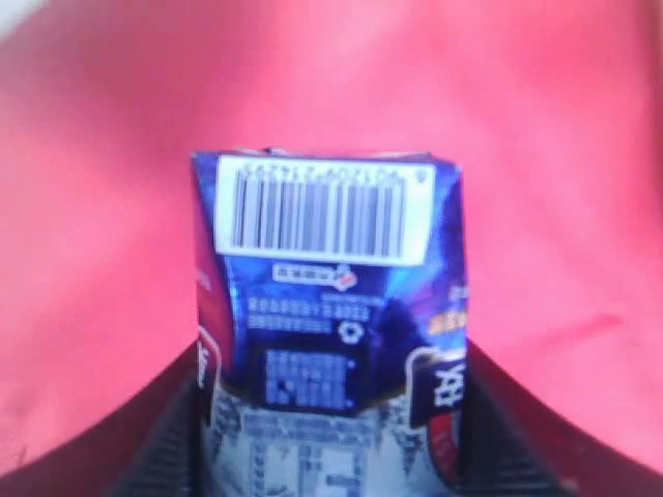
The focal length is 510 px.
I'd like the distance from the camera to pixel (x=283, y=119).
A: 11 cm
B: 17 cm
C: 27 cm
-> B
Given pixel (x=353, y=385) and pixel (x=190, y=298), return the one farther from the camera.
A: pixel (x=353, y=385)
B: pixel (x=190, y=298)
-> B
Judge whether pixel (x=56, y=60) lies more than 30 cm away from the camera.
A: No
B: Yes
-> A
What depth would a depth sensor at the camera report for pixel (x=46, y=121)?
A: 34 cm
B: 18 cm
-> B
